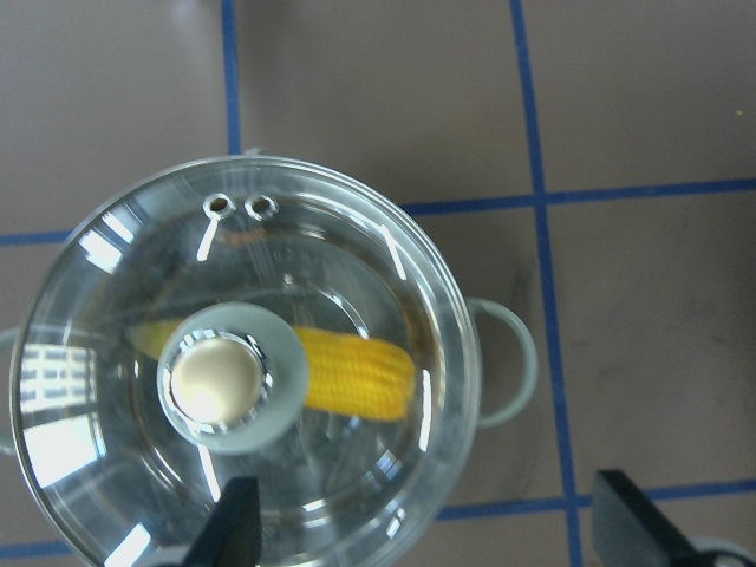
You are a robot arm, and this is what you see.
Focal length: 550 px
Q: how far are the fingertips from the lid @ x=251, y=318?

Around 118mm

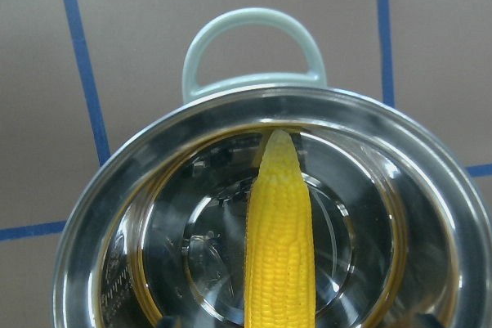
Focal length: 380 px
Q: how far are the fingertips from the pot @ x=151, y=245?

Around 133mm

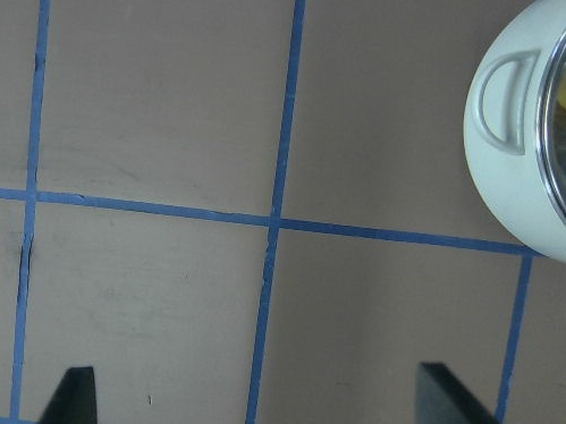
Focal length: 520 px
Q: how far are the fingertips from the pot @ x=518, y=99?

Around 318mm

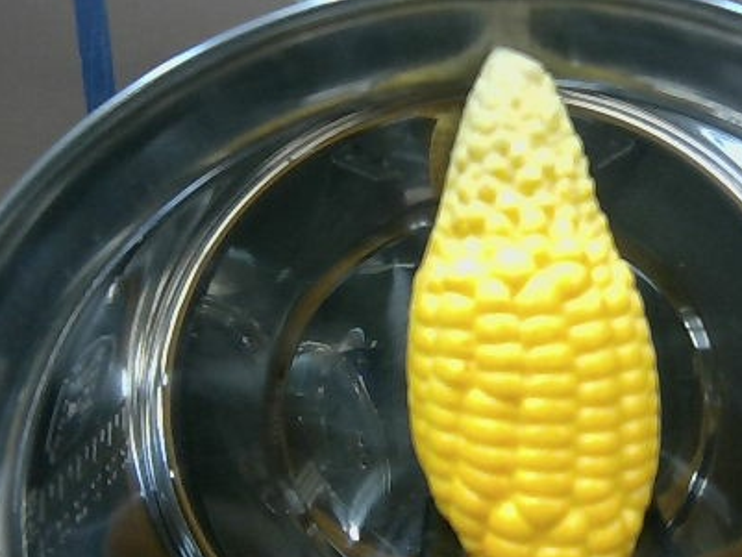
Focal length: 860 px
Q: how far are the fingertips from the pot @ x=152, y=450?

Around 115mm

